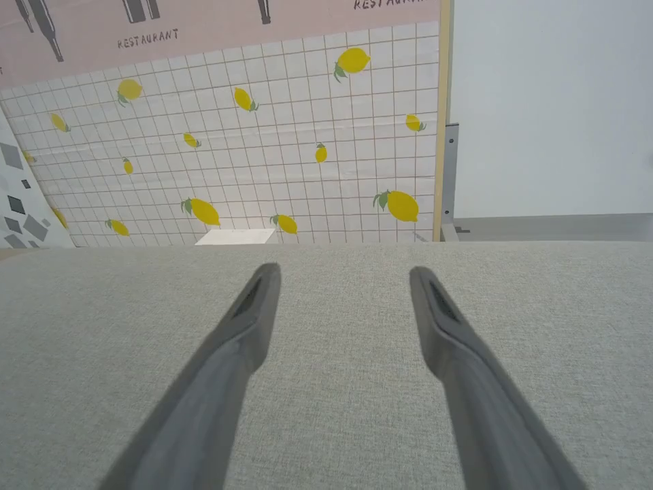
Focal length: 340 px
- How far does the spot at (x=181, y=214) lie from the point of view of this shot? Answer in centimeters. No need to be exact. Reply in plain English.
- The spot at (x=181, y=214) appears at a camera distance of 107 cm.
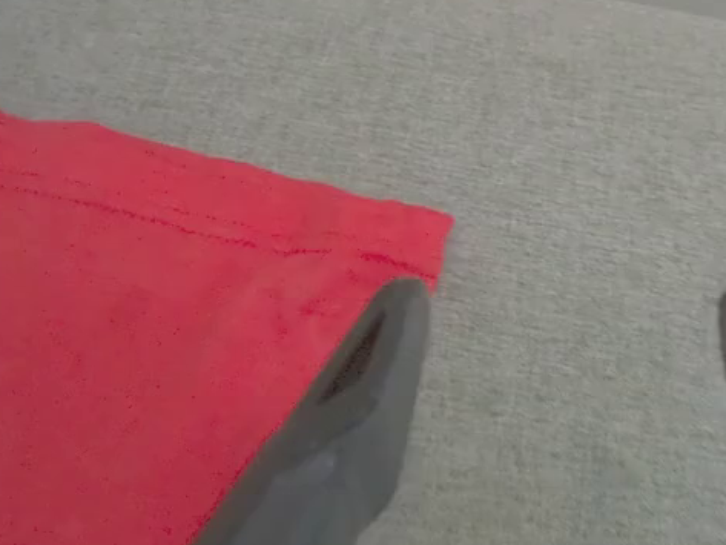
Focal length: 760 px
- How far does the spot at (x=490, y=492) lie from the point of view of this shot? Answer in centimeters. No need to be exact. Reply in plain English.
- The spot at (x=490, y=492) appears at a camera distance of 18 cm.
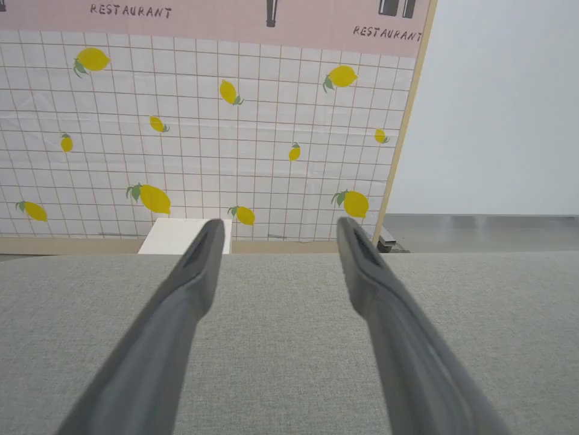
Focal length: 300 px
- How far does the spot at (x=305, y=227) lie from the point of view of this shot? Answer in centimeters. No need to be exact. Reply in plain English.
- The spot at (x=305, y=227) appears at a camera distance of 94 cm.
